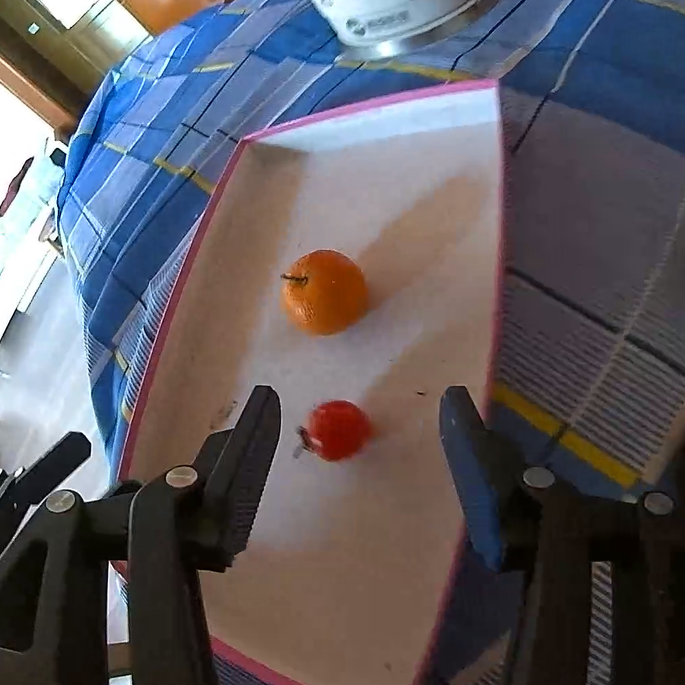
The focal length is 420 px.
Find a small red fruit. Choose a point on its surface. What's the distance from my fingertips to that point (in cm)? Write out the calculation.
Where the fingertips would meet: pixel (362, 398), depth ≈ 12.9 cm
Small red fruit: pixel (335, 431), depth ≈ 16.3 cm
Forward = object depth - fingertip depth = 16.3 - 12.9 = 3.4 cm
Right of the fingertips ≈ -1.1 cm
Down from the fingertips ≈ 2.4 cm
Distance = sqrt(forward^2 + right^2 + down^2) = sqrt(3.4^2 + (-1.1)^2 + 2.4^2) = 4.3 cm
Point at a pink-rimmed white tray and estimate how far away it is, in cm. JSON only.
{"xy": [331, 602], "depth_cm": 14.5}
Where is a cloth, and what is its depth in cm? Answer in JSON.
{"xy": [637, 83], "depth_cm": 19.1}
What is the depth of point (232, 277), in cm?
26.6
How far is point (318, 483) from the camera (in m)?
0.176
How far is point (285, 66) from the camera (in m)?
0.377
